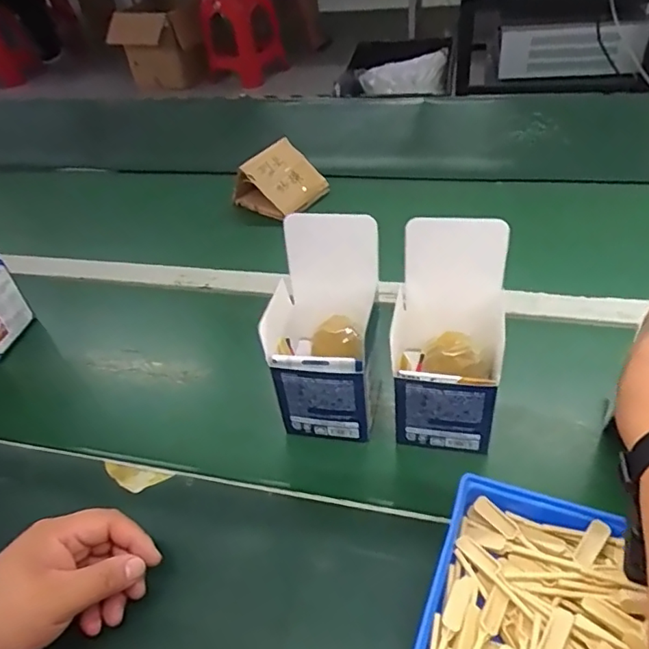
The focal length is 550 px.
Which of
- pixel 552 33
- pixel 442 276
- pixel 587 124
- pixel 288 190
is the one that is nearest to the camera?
pixel 442 276

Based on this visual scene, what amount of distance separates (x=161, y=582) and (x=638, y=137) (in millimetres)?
1014

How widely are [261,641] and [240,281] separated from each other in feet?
1.372

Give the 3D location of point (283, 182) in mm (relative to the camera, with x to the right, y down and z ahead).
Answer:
(-61, -212, 813)

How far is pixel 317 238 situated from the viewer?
47.2 cm

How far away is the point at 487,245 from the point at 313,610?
308 millimetres

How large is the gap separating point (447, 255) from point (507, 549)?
0.229 meters

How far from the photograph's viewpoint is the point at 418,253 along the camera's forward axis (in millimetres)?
455

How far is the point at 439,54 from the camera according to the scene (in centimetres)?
263.0

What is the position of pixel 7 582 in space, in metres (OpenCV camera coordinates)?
(-0.209, 0.171, 0.360)

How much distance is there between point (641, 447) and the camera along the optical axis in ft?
1.023

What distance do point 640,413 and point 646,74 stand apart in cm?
222.2

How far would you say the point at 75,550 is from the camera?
1.267 feet

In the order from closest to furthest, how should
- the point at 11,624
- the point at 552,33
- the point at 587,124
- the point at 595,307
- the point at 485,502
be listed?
the point at 11,624 < the point at 485,502 < the point at 595,307 < the point at 587,124 < the point at 552,33

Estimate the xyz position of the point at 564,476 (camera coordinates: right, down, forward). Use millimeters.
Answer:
(212, 134, 481)

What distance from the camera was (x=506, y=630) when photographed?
14.01 inches

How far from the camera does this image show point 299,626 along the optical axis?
15.38 inches

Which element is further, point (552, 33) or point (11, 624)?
point (552, 33)

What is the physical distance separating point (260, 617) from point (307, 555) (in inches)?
2.10

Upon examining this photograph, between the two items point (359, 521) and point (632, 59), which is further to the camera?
point (632, 59)

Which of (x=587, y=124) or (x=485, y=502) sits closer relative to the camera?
(x=485, y=502)

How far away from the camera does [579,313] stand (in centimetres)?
59.8

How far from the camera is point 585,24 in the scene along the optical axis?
1.924 metres
